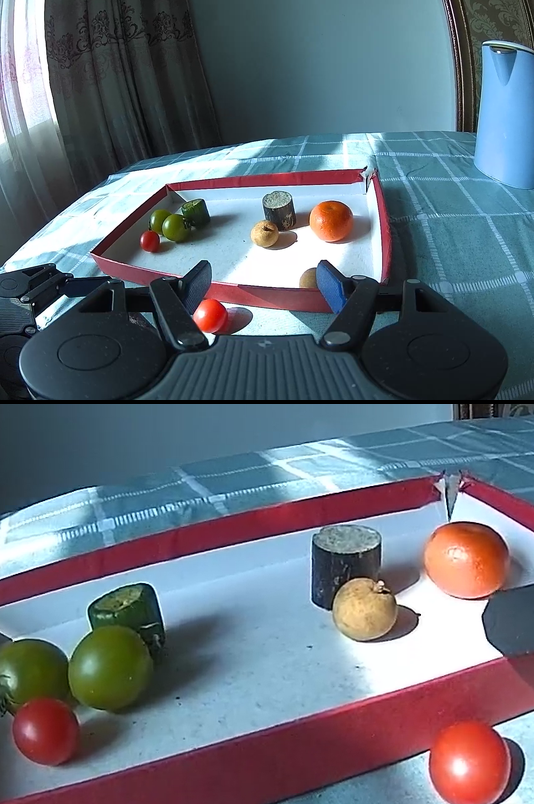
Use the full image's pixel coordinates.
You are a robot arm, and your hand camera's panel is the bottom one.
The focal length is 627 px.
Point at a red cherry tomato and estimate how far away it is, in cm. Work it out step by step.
Location: (470, 764)
Edge pixels: (445, 801), (499, 732)
Size in pixels = √((499 - 445)² + (801 - 732)²) = 88 px
Real size ≈ 2.8 cm
Depth = focal length × real size / size in pixels = 627 × 2.8 / 88 = 19.9 cm
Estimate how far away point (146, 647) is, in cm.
26.6
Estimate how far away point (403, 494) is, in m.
0.370
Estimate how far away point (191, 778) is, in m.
0.177
